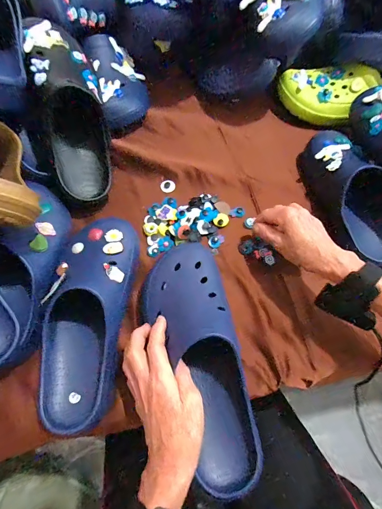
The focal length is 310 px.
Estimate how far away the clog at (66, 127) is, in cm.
48.3
